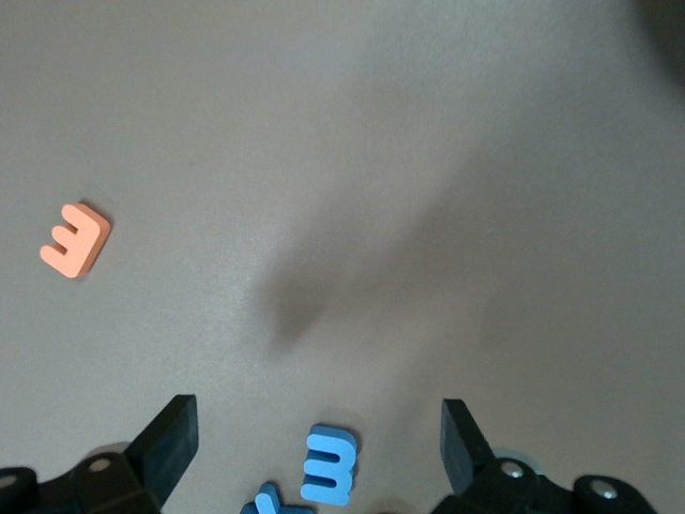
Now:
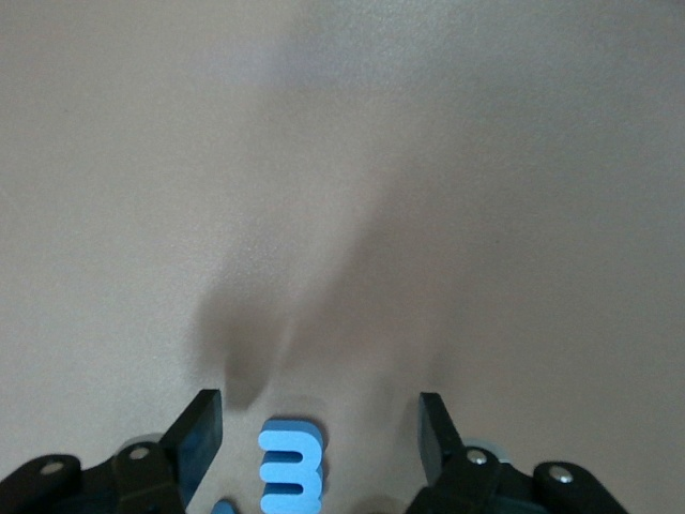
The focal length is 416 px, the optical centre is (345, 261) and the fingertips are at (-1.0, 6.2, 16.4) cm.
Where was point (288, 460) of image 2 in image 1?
[327, 460]
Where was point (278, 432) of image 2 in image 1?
[323, 436]
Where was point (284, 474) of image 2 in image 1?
[322, 470]
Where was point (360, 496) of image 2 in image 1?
[381, 495]
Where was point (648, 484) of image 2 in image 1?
out of view
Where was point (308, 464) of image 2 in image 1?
[344, 465]
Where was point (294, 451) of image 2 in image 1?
[333, 453]
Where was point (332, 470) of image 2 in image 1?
[361, 471]
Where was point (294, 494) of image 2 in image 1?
[329, 487]
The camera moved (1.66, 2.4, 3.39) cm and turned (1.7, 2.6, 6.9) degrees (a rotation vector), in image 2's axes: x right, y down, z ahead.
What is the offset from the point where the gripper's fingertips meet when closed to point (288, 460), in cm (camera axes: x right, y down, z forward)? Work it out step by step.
In image 1: (327, 460)
Lens distortion: small
Corrected for the turn = (327, 460) rotated by (-1.7, -2.6, -6.9) degrees = (333, 478)
Shift in x = 333 - 288 = 45 px
Pixels from centre = 333 - 345 = -12 px
Depth = (focal length * move right - pixels from centre * move ahead) / shift = (416 * 1.66 - (-12) * 3.39) / 45 = (690.56 - (-40.68)) / 45 = 731.24 / 45 = 16.2 cm
Right of the camera = (x - centre x) * depth / focal length = (288 - 345) * 16.2 / 416 = -2.2 cm
Down from the camera = (y - centre y) * depth / focal length = (460 - 261) * 16.2 / 416 = 7.7 cm
From the fingertips = (right, down, depth) - fingertips = (-2.2, 7.7, 16.2) - (-1.0, 6.2, 16.4) = (-1.2, 1.5, -0.2) cm
Between the fingers? maybe
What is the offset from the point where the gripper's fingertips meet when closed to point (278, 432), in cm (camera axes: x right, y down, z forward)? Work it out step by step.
In image 1: (323, 436)
Lens distortion: small
Corrected for the turn = (323, 436) rotated by (-1.7, -2.6, -6.9) degrees = (326, 454)
Shift in x = 326 - 278 = 48 px
Pixels from centre = 326 - 345 = -19 px
Depth = (focal length * move right - pixels from centre * move ahead) / shift = (416 * 1.66 - (-19) * 3.39) / 48 = (690.56 - (-64.41)) / 48 = 754.97 / 48 = 15.7 cm
Right of the camera = (x - centre x) * depth / focal length = (278 - 345) * 15.7 / 416 = -2.5 cm
Down from the camera = (y - centre y) * depth / focal length = (432 - 261) * 15.7 / 416 = 6.5 cm
From the fingertips = (right, down, depth) - fingertips = (-2.5, 6.5, 15.7) - (-1.0, 6.2, 16.4) = (-1.5, 0.3, -0.7) cm
Between the fingers? yes
